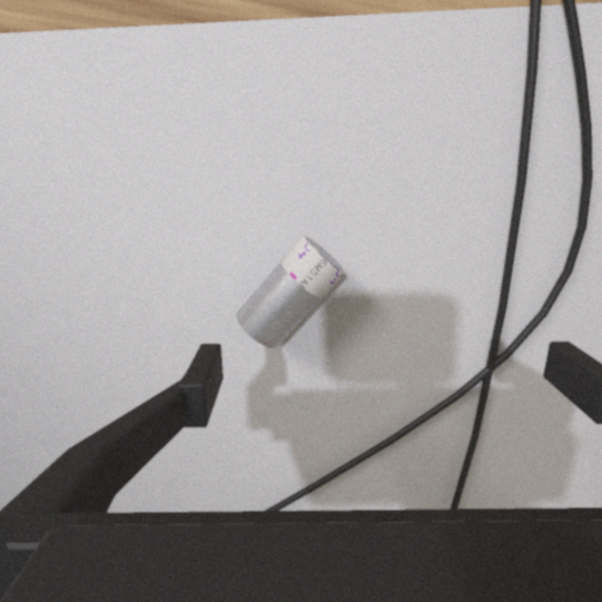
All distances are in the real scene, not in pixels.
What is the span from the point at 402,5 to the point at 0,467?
12.36 inches

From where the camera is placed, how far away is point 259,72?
18.1 cm

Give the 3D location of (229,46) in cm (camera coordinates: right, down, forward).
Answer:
(-3.0, -10.6, 17.7)

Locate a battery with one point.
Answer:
(289,293)

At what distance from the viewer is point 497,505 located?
0.894 feet

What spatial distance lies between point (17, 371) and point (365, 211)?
0.198 meters

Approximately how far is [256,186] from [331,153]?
37 millimetres

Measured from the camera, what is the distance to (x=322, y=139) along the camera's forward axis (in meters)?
0.191

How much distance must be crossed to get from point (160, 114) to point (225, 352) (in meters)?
0.118

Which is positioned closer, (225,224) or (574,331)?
(225,224)

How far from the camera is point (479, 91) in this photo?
0.614 feet

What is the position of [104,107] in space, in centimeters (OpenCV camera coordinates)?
(-8.4, -8.3, 18.3)

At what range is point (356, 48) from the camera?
7.06 inches

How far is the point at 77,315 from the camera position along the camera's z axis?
21.5 cm

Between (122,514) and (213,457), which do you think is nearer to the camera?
(122,514)

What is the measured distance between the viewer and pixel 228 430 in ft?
0.799

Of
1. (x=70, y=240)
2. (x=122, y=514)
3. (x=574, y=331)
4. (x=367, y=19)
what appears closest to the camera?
(x=122, y=514)

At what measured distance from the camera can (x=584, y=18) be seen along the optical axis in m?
0.179
